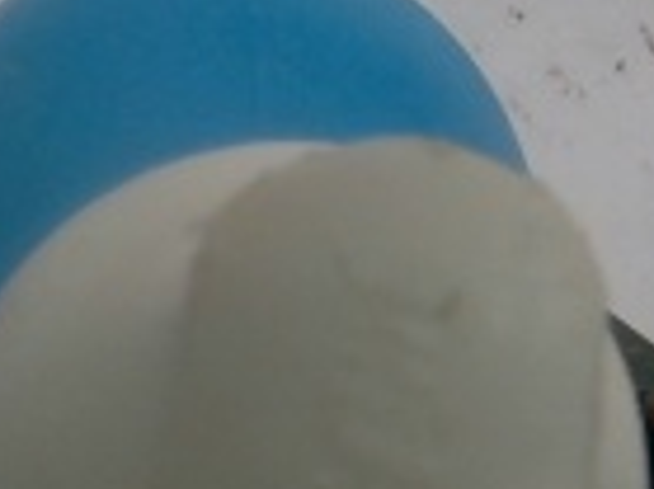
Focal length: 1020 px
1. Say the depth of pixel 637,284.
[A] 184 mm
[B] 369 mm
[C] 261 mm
C
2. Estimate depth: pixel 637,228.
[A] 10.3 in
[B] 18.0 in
A
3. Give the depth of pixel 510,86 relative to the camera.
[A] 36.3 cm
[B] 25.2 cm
B
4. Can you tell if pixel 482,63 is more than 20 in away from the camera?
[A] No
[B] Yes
A
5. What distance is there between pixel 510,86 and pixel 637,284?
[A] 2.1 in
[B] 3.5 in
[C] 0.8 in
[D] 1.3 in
A
